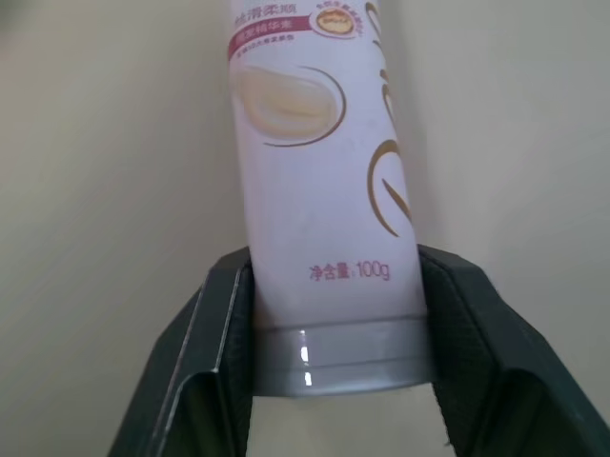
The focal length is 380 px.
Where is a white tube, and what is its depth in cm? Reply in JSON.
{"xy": [341, 307], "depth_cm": 7.2}
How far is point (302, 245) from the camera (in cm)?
7.6
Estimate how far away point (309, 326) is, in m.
0.071
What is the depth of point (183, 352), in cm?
6.0
